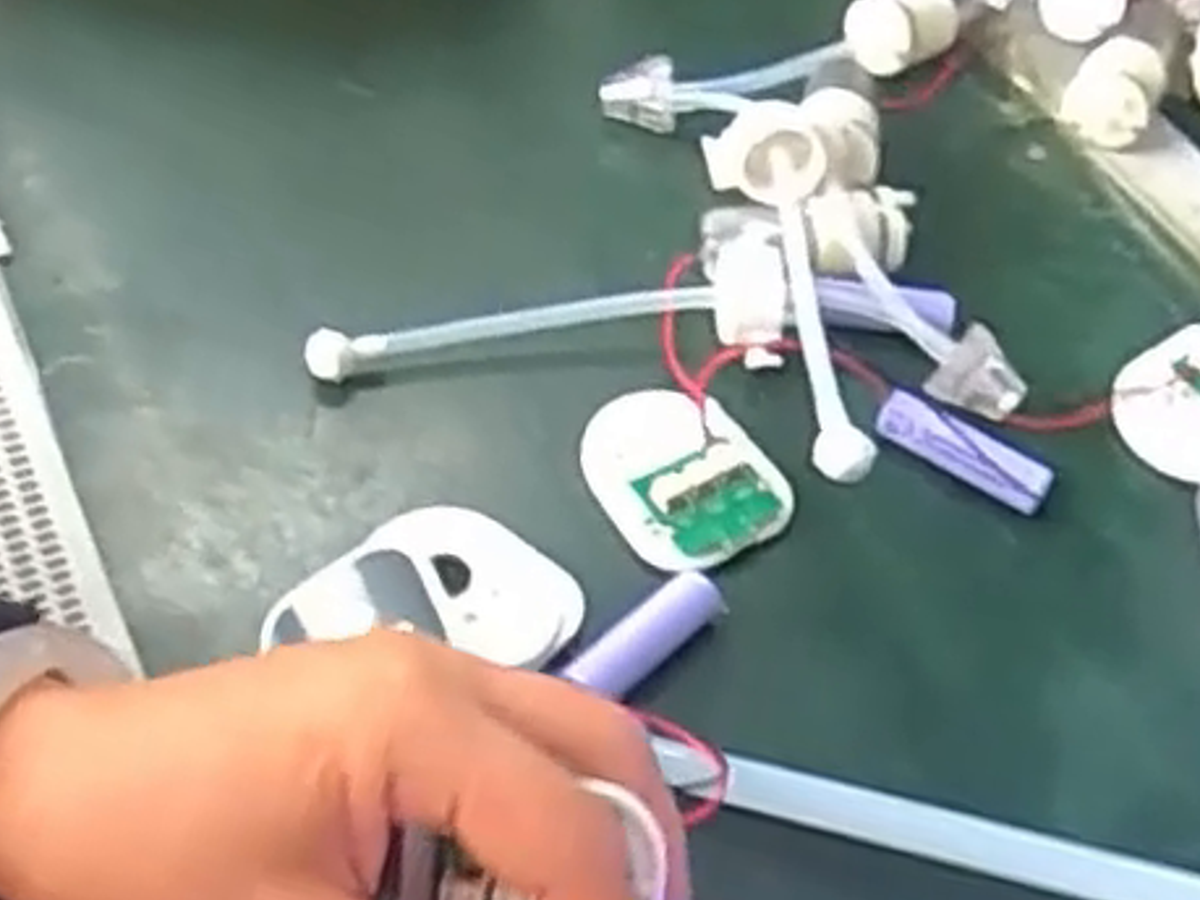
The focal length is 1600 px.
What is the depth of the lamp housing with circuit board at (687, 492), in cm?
45.3
